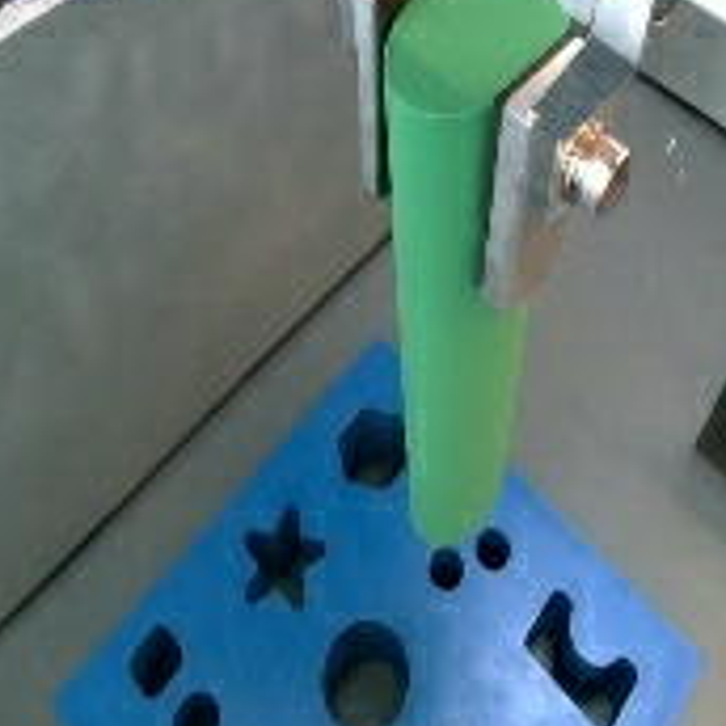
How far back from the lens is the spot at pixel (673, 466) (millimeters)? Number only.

419

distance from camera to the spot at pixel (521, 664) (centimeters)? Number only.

32.4

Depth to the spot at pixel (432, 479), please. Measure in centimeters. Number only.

20.6

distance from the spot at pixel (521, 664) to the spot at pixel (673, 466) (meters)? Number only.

0.168

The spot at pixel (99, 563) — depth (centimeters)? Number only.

41.9

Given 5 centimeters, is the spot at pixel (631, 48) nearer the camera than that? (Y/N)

N

